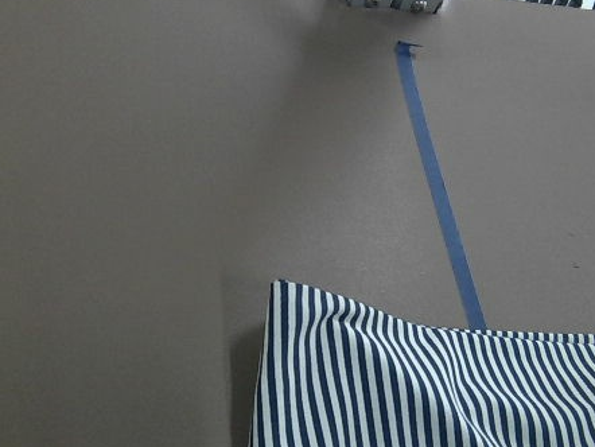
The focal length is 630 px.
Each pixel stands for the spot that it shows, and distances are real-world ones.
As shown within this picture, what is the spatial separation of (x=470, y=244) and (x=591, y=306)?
0.075 meters

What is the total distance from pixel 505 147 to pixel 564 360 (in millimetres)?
135

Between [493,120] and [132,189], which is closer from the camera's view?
[132,189]

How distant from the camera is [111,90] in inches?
13.09

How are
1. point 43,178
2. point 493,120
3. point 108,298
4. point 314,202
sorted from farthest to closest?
1. point 493,120
2. point 314,202
3. point 43,178
4. point 108,298

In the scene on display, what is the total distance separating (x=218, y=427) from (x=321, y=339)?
5.9cm

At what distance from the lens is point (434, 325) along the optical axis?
12.17 inches

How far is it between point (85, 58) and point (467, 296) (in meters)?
0.237

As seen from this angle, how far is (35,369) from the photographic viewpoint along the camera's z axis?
25.2cm

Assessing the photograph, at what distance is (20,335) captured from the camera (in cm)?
25.8

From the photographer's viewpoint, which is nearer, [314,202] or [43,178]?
[43,178]

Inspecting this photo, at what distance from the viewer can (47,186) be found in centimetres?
29.5

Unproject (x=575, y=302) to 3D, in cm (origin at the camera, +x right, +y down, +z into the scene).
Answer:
(15.1, 4.3, 33.7)

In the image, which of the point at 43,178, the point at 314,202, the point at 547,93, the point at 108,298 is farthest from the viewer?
the point at 547,93

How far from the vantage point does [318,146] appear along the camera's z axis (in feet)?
1.143

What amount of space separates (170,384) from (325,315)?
7.4 centimetres

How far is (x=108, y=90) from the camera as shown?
33.2cm

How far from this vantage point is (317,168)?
340mm

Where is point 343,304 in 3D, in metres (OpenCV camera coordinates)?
(0.021, 0.037, 0.285)

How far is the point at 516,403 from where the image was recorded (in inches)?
11.34

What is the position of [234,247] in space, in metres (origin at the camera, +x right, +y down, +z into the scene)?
(-0.030, 0.012, 0.304)

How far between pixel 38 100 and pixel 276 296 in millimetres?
158

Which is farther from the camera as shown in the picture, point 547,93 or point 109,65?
point 547,93
